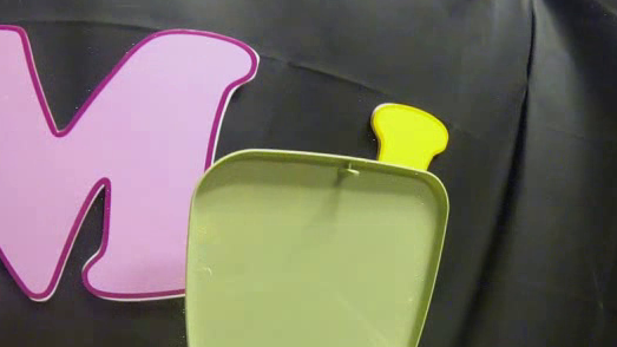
From where this photo was taken, how far away is the point at (274, 240), in inches? Leave out the unit.
Answer: 8.7
How far does the point at (201, 246) lie from the point of view of this shot, in inches? Leave out the unit.
Answer: 7.9
In this image, which is closer: the point at (111, 176) or the point at (325, 253)?
Answer: point at (325, 253)
